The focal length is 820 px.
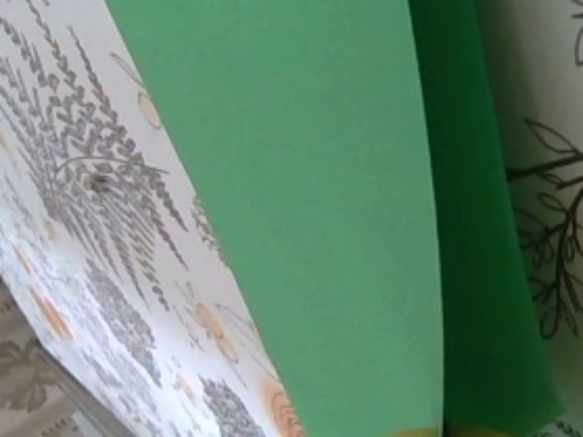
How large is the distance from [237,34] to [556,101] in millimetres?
49

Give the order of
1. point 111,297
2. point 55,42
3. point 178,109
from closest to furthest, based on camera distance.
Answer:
point 178,109
point 55,42
point 111,297

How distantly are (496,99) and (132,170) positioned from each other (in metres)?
0.134

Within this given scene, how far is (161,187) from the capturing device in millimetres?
185

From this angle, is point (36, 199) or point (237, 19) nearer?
point (237, 19)

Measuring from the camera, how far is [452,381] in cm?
9.4

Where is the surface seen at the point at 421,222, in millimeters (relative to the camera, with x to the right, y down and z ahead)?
(14, 0, 88)

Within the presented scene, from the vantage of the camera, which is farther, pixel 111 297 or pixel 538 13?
pixel 111 297

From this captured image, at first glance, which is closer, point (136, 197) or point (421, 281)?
point (421, 281)

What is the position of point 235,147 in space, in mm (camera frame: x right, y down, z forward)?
(-8, -11, 125)

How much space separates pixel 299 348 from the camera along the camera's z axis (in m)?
0.143

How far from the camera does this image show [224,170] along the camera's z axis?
13.3cm

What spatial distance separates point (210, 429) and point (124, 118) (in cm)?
14.5

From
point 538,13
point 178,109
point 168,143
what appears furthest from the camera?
point 168,143

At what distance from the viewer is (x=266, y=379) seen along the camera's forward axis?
20.0cm

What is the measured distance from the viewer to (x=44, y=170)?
28.6 cm

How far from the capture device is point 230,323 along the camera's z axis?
198 millimetres

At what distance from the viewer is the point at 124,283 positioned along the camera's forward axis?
0.278 meters

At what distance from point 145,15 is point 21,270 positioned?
41.4cm

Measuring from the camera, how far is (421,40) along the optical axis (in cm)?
7.4

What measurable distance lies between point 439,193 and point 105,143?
13.6 centimetres

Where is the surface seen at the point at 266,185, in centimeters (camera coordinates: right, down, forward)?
(-0.3, -0.5, 12.1)

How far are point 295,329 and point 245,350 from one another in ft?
0.206
